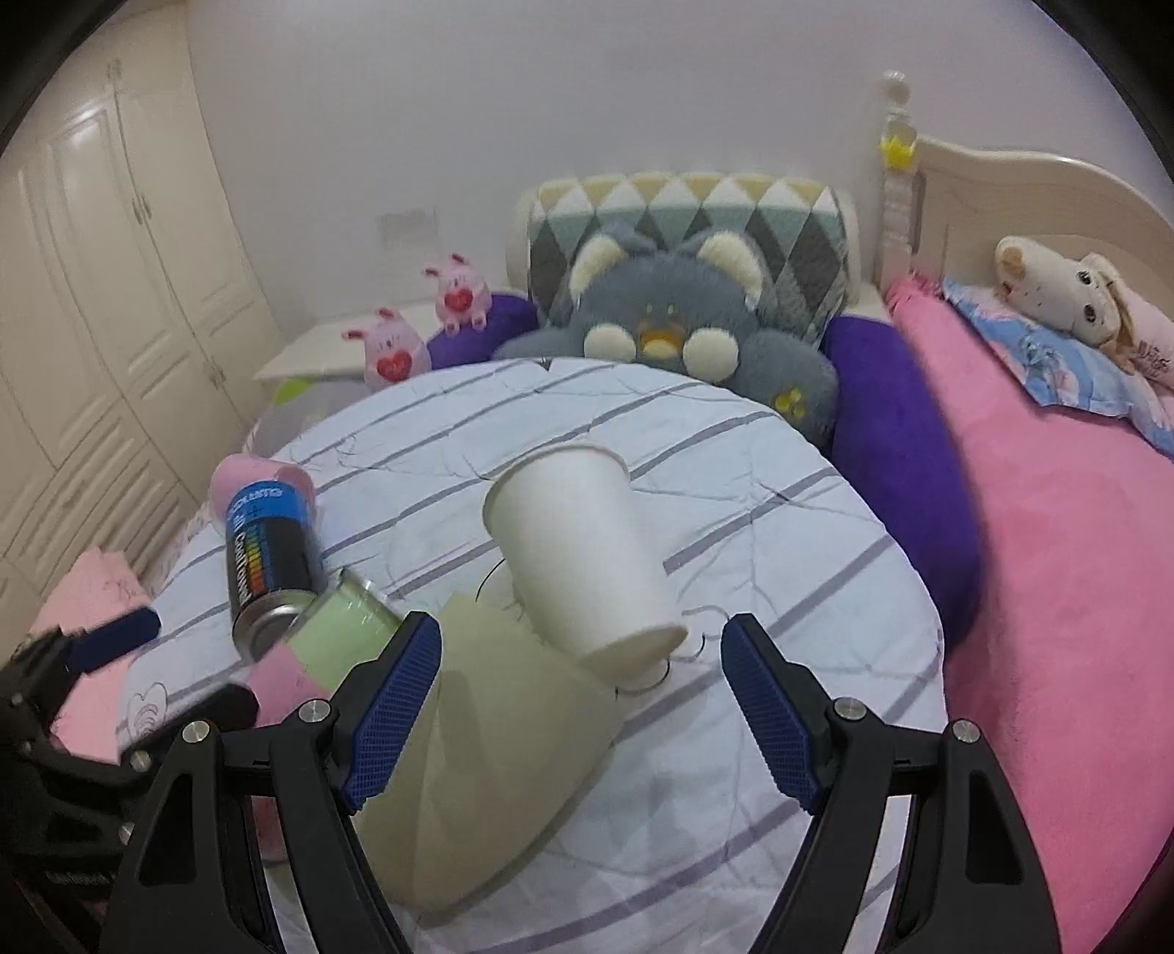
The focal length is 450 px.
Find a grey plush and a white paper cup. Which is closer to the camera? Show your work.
Grey plush: pixel (682, 329), depth ≈ 71.1 cm
White paper cup: pixel (584, 554), depth ≈ 16.9 cm
Compare the depths: 16.9 < 71.1
Closer: white paper cup
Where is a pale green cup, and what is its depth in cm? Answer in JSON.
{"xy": [348, 638], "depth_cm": 15.6}
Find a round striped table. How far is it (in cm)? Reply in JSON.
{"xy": [771, 514], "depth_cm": 23.4}
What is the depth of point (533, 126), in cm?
80.0
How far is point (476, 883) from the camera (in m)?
0.113
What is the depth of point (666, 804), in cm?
14.5
